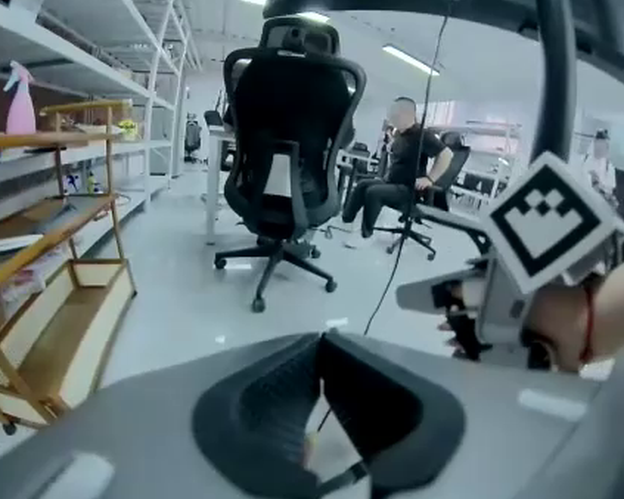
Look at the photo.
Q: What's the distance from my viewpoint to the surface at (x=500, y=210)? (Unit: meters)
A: approximately 0.121m
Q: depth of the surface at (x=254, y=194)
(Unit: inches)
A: approximately 32.6in
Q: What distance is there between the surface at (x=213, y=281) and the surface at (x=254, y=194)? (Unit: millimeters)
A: approximately 524mm
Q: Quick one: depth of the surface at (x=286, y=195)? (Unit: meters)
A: approximately 0.826m
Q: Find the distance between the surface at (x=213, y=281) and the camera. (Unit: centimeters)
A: approximately 106.9cm
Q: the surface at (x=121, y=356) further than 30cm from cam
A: yes
